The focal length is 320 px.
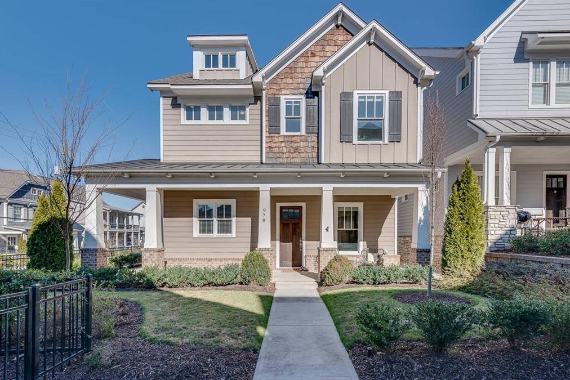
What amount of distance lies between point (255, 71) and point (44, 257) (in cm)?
1039

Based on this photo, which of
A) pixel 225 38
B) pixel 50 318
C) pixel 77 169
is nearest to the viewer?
pixel 50 318

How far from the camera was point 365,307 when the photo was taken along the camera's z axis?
4.63 meters

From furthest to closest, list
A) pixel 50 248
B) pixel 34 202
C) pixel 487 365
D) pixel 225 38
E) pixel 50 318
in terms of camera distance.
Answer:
pixel 34 202 → pixel 225 38 → pixel 50 248 → pixel 50 318 → pixel 487 365

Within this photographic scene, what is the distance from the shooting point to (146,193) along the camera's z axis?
1028 centimetres

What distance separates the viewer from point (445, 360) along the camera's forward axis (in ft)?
13.9

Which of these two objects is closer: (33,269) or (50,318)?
(50,318)

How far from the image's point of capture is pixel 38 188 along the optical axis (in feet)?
104

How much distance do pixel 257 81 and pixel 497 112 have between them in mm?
8535

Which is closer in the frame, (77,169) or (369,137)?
(77,169)

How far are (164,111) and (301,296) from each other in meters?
8.33

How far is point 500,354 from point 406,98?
864 centimetres

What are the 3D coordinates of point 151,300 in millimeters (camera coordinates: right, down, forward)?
(-3084, 2569, 7343)

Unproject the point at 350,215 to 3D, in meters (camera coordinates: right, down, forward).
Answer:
(2.51, 1.00, 12.21)

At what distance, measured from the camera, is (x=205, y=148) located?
38.2 ft

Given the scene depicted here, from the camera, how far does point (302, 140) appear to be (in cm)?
1134

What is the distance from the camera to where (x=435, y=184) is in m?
7.51

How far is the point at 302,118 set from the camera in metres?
11.4

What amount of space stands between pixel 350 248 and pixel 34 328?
10136mm

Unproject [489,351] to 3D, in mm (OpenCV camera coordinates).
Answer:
(2895, 2284, 4471)

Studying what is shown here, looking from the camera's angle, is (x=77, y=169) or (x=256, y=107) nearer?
(x=77, y=169)

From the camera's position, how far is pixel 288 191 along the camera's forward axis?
11.1 m

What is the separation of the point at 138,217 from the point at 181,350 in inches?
2073
